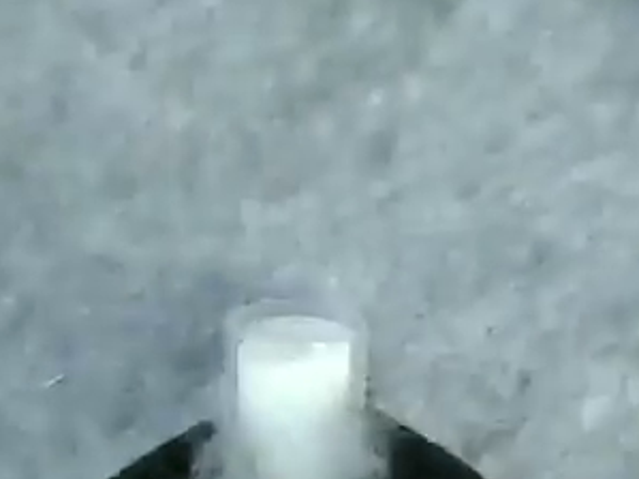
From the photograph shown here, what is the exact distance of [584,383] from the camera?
116 mm

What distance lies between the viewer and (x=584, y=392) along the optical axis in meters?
0.116

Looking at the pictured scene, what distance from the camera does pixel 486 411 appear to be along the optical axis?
0.117 metres

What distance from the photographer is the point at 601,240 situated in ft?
0.359

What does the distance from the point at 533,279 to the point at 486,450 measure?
0.023 metres

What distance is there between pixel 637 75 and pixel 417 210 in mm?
27

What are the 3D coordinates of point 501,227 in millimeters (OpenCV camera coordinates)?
(20, -1, 109)

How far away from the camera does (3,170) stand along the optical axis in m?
0.108

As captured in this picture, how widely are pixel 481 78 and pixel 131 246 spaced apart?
43 mm

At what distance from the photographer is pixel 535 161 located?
0.350ft

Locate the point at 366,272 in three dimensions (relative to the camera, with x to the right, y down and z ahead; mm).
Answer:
(5, 4, 111)

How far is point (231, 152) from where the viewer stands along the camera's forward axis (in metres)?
0.107

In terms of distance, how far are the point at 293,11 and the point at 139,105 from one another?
1.9 cm

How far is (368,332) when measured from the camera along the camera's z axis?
0.374 ft

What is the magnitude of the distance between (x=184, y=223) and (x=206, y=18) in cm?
2.3

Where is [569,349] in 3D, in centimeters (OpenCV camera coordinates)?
(2.9, 1.3, 11.4)

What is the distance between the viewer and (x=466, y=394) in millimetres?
116

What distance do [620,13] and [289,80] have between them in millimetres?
34
